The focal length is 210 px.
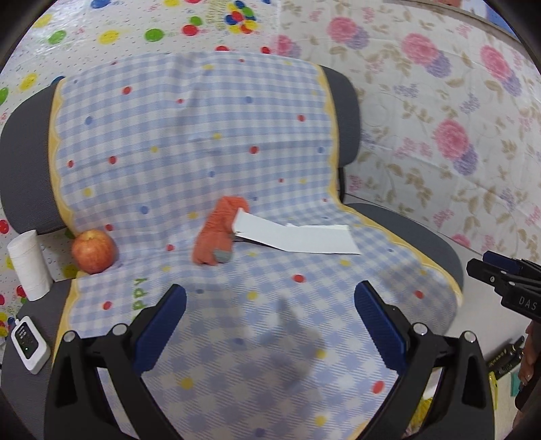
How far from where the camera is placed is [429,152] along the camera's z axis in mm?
423

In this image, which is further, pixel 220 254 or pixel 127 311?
pixel 220 254

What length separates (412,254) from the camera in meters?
0.301

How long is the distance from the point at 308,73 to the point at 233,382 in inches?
21.36

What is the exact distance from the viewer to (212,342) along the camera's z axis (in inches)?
6.55

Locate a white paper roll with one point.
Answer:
(29, 264)

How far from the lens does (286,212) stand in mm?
439

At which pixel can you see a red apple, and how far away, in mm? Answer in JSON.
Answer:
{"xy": [95, 250], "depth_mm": 240}

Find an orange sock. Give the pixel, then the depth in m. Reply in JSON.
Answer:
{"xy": [220, 237], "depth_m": 0.310}

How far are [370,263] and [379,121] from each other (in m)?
0.450

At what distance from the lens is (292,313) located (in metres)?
0.205

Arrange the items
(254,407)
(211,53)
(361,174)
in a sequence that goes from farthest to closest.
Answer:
(361,174) > (211,53) > (254,407)

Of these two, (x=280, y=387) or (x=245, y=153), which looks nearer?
(x=280, y=387)

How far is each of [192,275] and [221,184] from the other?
0.177 metres

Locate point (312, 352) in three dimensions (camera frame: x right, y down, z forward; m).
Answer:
(0.039, 0.114, 0.165)

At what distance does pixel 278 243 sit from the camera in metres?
0.325

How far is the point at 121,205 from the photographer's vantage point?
27.4 centimetres

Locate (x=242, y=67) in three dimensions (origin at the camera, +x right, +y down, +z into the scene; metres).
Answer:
(-0.051, -0.303, 0.306)

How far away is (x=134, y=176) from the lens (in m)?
0.262

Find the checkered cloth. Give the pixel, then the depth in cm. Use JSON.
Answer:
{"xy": [203, 142], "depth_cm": 31.0}

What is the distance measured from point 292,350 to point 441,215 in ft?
1.915
